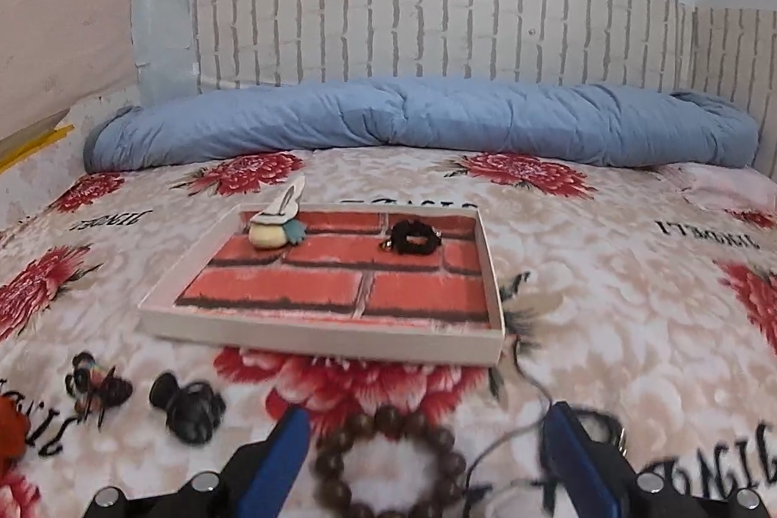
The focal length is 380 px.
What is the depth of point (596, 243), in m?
0.458
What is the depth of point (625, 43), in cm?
95.2
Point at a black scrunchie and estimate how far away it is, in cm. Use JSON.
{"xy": [406, 233], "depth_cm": 44.4}
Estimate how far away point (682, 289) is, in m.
0.392
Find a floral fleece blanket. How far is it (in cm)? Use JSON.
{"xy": [741, 357], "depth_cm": 29.3}
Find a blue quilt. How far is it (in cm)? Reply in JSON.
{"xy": [599, 125], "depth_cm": 75.7}
